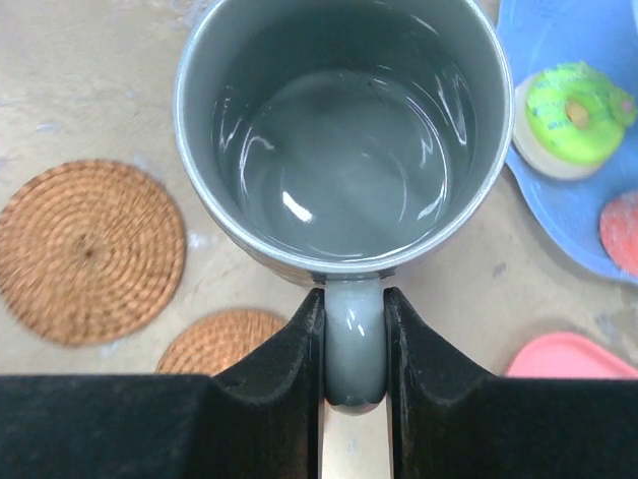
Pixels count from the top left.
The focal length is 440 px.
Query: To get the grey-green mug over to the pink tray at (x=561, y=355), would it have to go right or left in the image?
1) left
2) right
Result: 2
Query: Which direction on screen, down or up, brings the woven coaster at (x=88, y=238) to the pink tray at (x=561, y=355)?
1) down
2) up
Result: 1
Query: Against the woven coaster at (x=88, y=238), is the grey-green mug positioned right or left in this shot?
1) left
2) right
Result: 2
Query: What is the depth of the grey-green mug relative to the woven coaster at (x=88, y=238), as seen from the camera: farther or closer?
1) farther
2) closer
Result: 2
